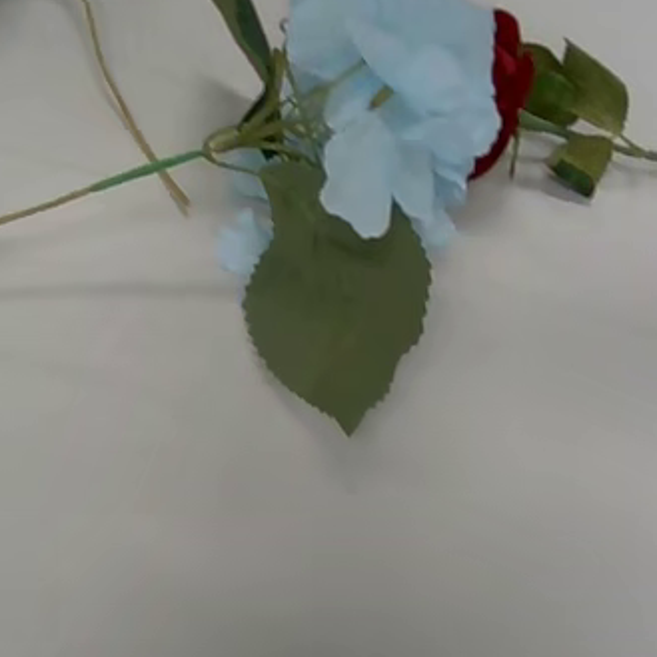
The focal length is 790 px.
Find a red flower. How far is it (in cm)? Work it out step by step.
Pixel: (512, 72)
Opposite edges: (497, 160), (518, 24)
Size in pixels = √((518 − 497)² + (160 − 24)²) = 138 px
Real size ≈ 6.9 cm
Distance = focal length × real size / size in pixels = 790 × 6.9 / 138 = 39.5 cm
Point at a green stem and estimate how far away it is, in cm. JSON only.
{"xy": [186, 156], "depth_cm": 35.4}
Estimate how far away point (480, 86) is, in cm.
27.2
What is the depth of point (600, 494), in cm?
32.6
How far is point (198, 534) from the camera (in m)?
0.288
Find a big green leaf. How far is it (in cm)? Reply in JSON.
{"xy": [340, 320], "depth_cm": 31.4}
